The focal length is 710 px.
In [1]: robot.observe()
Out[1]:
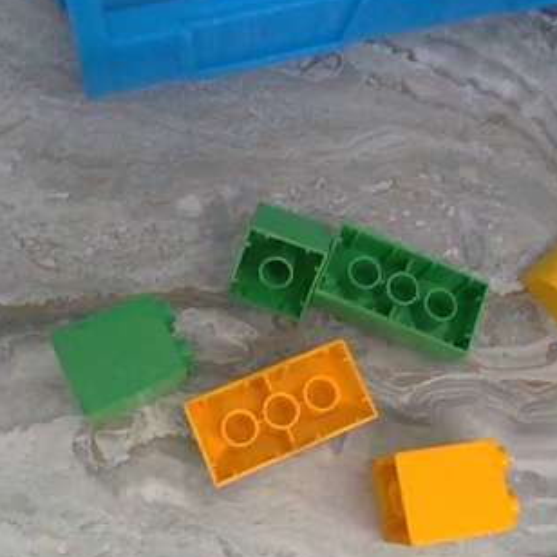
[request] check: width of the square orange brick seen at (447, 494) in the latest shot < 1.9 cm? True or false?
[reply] false
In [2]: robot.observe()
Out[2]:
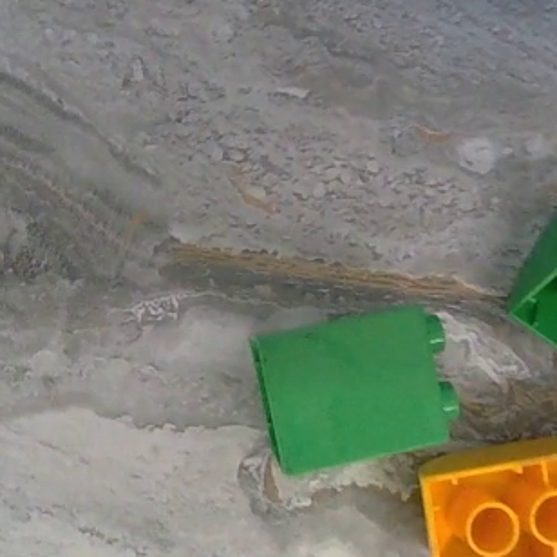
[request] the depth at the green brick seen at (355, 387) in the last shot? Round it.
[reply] approx. 16 cm
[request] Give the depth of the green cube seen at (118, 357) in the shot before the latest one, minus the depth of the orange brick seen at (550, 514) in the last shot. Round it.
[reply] 7 cm
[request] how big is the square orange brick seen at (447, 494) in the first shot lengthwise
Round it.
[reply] approx. 5 cm
